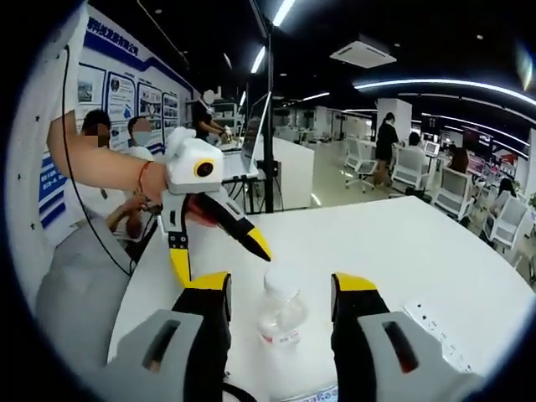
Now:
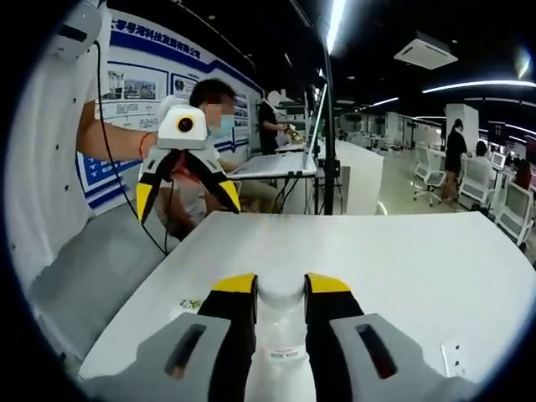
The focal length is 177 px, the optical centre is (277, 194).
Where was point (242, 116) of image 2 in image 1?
[172, 116]
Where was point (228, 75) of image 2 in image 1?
[161, 73]
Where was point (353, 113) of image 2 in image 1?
[282, 108]
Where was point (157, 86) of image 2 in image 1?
[93, 87]
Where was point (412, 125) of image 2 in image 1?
[341, 117]
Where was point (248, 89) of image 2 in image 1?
[179, 87]
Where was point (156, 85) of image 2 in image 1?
[93, 86]
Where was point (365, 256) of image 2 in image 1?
[315, 245]
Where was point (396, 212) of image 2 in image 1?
[332, 201]
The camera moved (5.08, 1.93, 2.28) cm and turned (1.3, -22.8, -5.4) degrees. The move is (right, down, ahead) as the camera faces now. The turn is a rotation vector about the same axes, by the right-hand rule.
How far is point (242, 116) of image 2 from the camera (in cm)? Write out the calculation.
In image 1: (172, 116)
Lens distortion: too large to triangulate
Depth ~ 367.9 cm
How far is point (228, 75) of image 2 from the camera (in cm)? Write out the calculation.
In image 1: (161, 73)
Lens distortion: too large to triangulate
Depth ~ 281.5 cm
